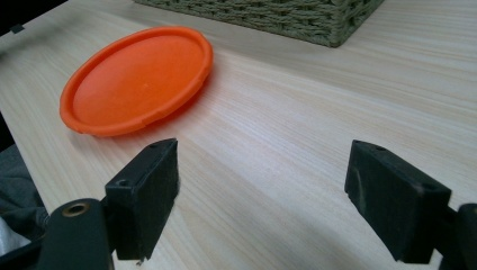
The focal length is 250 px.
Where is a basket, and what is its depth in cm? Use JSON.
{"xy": [320, 21], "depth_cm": 20.7}
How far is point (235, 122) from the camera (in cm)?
19.0
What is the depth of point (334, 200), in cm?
13.5
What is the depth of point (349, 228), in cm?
12.5
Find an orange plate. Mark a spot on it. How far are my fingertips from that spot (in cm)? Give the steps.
Where the fingertips would meet: at (257, 149), depth ≈ 11.2 cm
Orange plate: at (144, 74), depth ≈ 25.2 cm
Forward = object depth - fingertip depth = 25.2 - 11.2 = 14.0 cm
Right of the fingertips ≈ -10.6 cm
Down from the fingertips ≈ -6.9 cm
Total distance = √(forward² + right² + down²) = √(14.0² + (-10.6)² + (-6.9)²) = 18.9 cm
